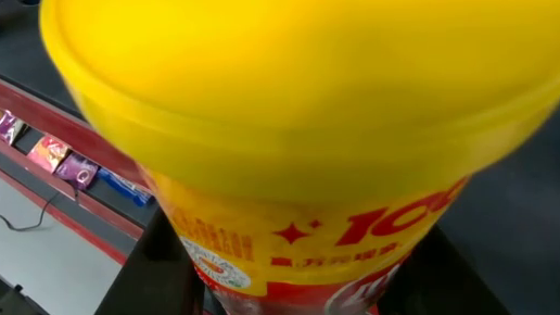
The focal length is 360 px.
Measure the straight-line distance from the spot at (2, 192) to the spot at (518, 174). (Unit: m) Answer: 1.748 m
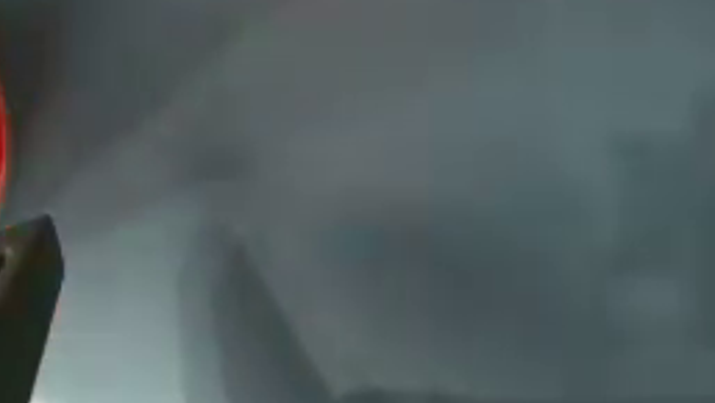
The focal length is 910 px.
Measure the straight-line distance from the spot at (73, 90) to the spot at (552, 245). (Unit: m) Answer: 0.090 m
